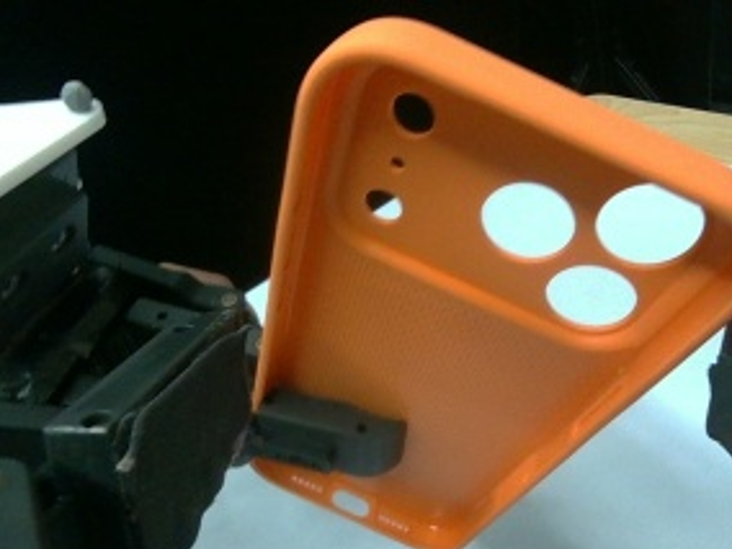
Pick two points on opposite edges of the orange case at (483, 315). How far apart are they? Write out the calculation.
Physical size ≈ 8.0 cm
Opposite edges: (279, 219), (643, 391)
Apparent size = √((643 - 279)² + (391 - 219)²) = 403 px
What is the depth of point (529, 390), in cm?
13.1
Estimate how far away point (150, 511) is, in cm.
6.5
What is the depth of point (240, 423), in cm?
8.6
